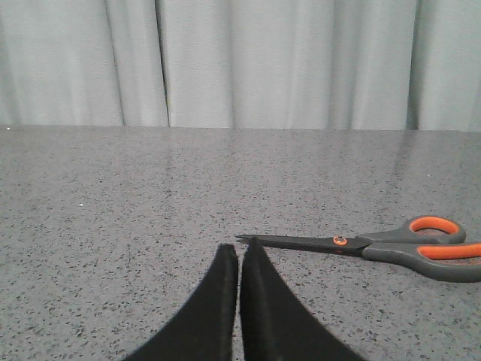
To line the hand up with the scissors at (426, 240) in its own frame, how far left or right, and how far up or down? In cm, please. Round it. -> right: 15 cm, down: 9 cm
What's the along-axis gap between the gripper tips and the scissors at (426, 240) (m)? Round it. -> 0.16 m
